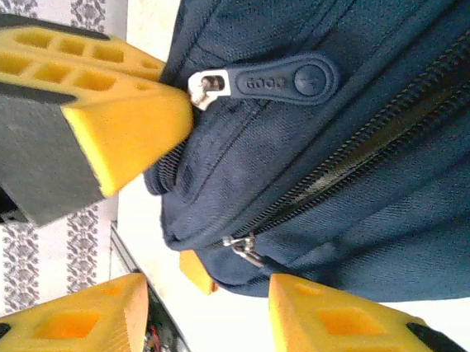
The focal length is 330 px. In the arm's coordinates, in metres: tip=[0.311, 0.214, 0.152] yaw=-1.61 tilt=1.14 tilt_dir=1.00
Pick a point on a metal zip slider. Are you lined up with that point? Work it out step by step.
Metal zip slider: at (241, 249)
Spot straight below the gripper: (332, 266)
Error right in the image ≈ -0.023 m
Error up in the image ≈ 0.005 m
Image right, in the arm's axes = (cos(yaw), sin(yaw)) = (cos(-1.61), sin(-1.61)) = (-0.039, -0.999)
Image up, in the arm's axes = (-sin(yaw), cos(yaw)) = (0.999, -0.039)
Move = error right × image right + error up × image up = -0.023 × (-0.039, -0.999) + 0.005 × (0.999, -0.039) = (0.006, 0.023) m
New position = tip + move = (0.311, 0.214) + (0.006, 0.023) = (0.317, 0.237) m
Length of the move = √(0.006² + 0.023²) = 0.024 m
Lined up (within 0.02 m)? 0.024 ≥ 0.02, so no
